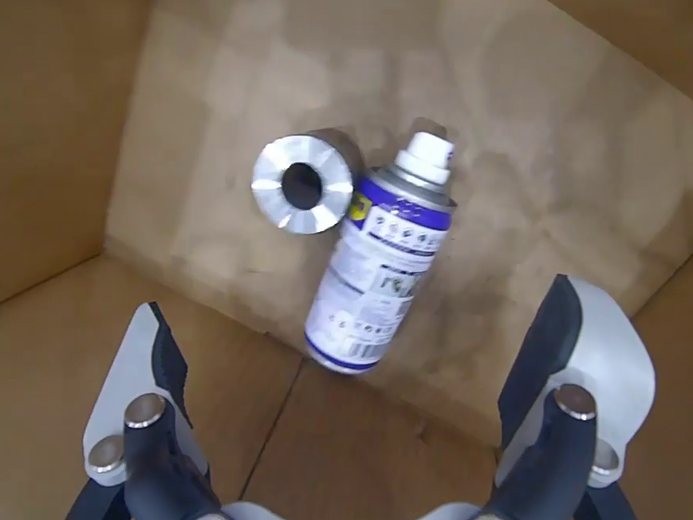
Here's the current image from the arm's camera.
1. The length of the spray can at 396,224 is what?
0.124 m.
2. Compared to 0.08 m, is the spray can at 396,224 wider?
No
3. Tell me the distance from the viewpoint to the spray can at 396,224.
It's 0.167 m away.
